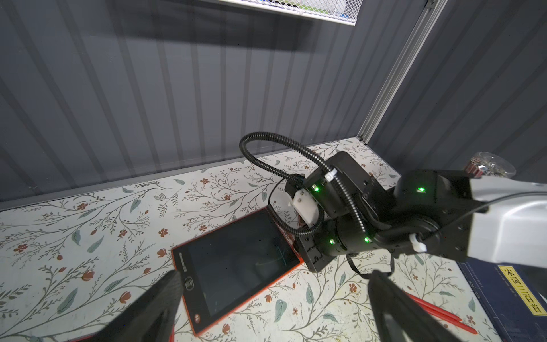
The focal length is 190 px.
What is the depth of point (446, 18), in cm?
53.2
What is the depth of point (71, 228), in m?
0.355
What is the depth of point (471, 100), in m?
0.517
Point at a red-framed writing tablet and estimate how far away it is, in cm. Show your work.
Location: (236, 266)
Opposite edges: (206, 233), (249, 300)
Apparent size = √((249 − 206)² + (300 − 233)²) = 80 px
Physical size ≈ 14.3 cm
Depth = focal length × physical size ÷ apparent size = 190 × 14.3 ÷ 80 = 34.0 cm
